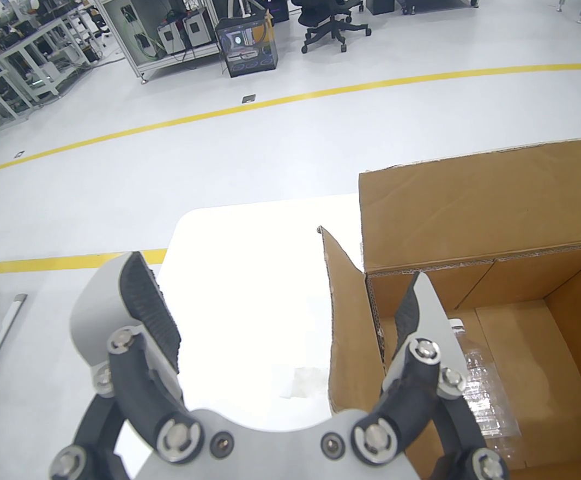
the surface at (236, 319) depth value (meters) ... 0.48
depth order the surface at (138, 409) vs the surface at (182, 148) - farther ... surface at (182, 148)
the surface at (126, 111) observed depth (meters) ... 2.66
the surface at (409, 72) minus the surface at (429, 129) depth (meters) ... 0.45
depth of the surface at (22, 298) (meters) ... 1.39
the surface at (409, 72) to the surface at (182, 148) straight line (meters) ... 1.88
